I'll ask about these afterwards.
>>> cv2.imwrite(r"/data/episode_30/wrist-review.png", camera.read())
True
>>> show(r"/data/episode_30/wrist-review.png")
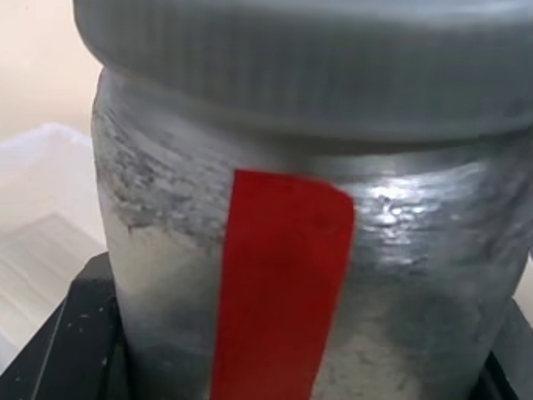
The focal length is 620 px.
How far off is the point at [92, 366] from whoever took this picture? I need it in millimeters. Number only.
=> 64
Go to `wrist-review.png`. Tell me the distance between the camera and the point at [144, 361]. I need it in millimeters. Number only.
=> 65
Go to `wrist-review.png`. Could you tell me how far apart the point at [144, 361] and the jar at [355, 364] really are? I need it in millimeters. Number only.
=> 23
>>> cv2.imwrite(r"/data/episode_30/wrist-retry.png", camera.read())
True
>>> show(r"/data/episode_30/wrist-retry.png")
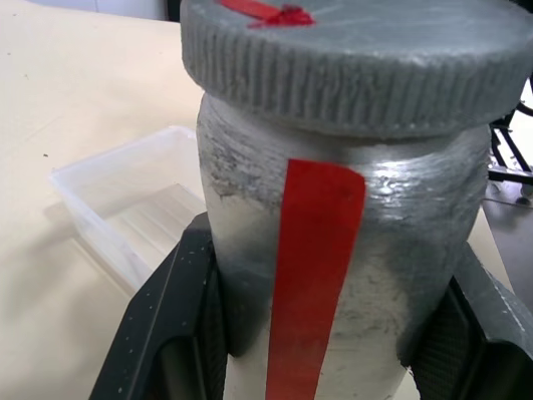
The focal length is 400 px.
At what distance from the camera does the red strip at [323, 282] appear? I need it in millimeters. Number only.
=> 57
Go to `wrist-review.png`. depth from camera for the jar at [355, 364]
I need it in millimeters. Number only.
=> 59
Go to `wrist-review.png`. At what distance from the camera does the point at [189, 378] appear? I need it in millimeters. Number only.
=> 62
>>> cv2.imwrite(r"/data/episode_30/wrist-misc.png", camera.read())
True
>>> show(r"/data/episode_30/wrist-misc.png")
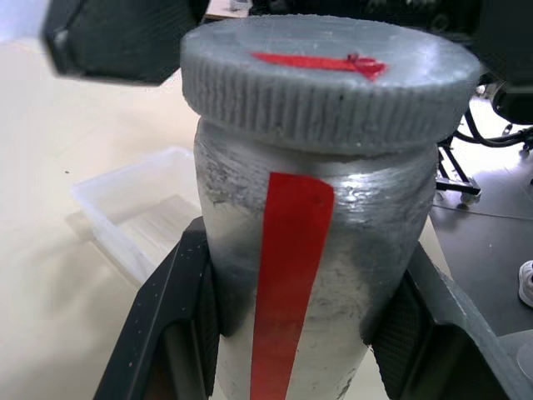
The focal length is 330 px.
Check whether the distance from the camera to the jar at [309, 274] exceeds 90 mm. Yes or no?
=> No
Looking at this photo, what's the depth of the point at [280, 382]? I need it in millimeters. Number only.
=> 77
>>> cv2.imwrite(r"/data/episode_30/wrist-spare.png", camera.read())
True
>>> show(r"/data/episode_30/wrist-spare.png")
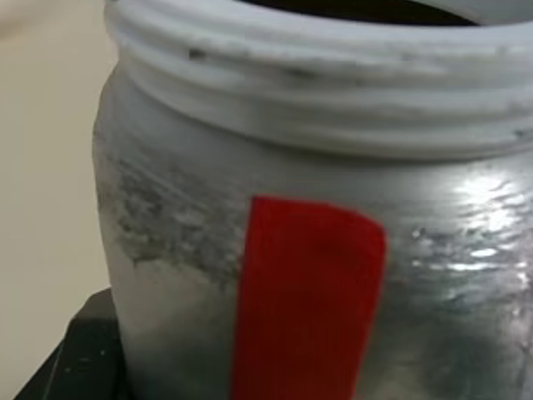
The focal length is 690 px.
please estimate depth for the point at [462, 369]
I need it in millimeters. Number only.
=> 57
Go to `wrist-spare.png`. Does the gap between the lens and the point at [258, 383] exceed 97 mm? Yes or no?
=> No
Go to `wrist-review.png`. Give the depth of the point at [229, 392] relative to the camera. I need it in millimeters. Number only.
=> 61
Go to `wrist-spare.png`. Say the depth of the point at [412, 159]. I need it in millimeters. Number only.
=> 53
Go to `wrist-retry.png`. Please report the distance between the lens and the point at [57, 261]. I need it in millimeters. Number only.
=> 224
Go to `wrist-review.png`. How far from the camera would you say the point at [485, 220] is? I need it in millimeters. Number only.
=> 58
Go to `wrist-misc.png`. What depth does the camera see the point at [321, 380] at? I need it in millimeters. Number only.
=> 78
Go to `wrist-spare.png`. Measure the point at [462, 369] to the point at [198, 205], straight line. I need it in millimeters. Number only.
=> 26
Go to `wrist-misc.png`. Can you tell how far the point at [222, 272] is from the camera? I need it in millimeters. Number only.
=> 66
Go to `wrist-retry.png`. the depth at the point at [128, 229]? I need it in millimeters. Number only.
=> 246
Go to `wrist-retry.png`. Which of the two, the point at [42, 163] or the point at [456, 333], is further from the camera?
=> point at [42, 163]
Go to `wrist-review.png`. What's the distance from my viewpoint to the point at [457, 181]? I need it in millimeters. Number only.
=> 56
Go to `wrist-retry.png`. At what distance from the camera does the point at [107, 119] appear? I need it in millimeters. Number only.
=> 357
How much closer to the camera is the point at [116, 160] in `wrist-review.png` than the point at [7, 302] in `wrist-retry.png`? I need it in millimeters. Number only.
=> 142
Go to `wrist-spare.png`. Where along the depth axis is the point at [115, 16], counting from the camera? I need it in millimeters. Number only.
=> 57
